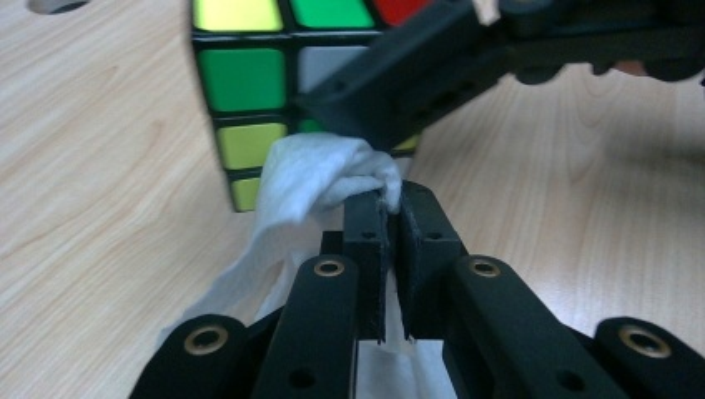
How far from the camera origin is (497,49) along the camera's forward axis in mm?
66

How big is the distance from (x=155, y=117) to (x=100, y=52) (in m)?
0.083

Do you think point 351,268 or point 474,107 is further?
point 474,107

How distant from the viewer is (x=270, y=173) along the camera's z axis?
0.076 meters

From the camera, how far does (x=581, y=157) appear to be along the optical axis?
0.656 ft

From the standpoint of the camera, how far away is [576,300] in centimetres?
15.6

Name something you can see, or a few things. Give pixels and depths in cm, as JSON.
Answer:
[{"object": "white wipe", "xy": [321, 172], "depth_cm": 7.3}]

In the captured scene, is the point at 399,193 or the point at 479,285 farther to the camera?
the point at 399,193

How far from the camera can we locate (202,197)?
18.3cm

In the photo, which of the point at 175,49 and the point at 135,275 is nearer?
the point at 135,275

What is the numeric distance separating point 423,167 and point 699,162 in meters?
0.154

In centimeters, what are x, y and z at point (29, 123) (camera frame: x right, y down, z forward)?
(-18.9, -4.5, 20.9)

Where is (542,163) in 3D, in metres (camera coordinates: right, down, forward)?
(0.104, -0.020, 0.197)

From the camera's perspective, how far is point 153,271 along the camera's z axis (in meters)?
0.161

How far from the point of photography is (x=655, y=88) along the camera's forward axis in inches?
9.09

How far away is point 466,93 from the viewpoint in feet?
0.235

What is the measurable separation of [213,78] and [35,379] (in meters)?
0.149
